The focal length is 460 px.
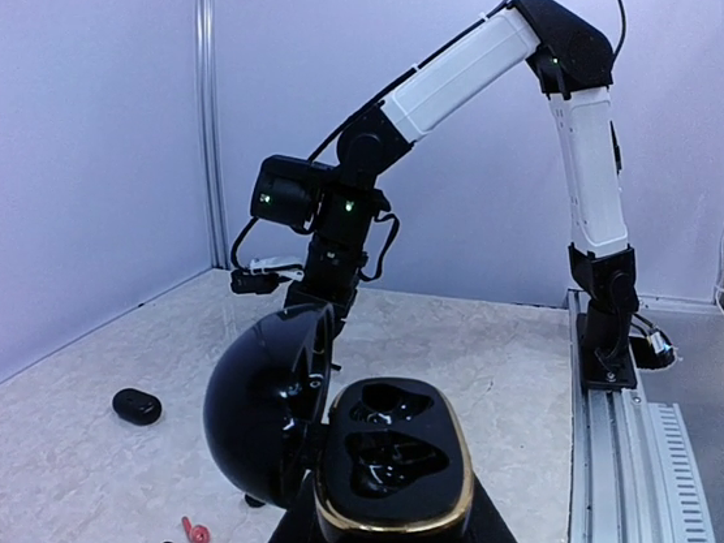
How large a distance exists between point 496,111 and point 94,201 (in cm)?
69.4

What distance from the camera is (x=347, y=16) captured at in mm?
746

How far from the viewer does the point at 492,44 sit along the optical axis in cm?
39.1

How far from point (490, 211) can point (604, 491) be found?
1.741ft

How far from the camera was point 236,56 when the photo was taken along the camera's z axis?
33.59 inches

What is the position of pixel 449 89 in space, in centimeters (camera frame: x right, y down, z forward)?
(8.2, -17.2, 40.6)

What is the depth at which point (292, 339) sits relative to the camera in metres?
0.091

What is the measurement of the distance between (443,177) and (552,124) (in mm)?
211

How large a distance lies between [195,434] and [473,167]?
1.946 feet

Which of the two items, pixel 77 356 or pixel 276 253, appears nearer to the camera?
pixel 77 356

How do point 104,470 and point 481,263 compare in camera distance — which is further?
point 481,263

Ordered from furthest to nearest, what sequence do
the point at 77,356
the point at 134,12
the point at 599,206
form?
the point at 134,12 > the point at 77,356 > the point at 599,206

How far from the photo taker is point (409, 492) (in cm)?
6.2

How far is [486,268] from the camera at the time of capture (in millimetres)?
804

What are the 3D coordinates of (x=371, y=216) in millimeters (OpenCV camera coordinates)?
(10, -56, 472)

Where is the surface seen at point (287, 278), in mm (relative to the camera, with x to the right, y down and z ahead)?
(-83, 7, 508)

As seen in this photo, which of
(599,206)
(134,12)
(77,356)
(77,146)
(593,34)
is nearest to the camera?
(593,34)

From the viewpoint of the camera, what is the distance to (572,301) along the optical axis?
0.720 meters

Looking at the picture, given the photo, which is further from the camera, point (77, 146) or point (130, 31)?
point (130, 31)

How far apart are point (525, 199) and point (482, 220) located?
0.084 metres

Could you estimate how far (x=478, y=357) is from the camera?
572 mm

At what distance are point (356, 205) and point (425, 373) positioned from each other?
22.5 centimetres

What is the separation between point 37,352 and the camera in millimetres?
599
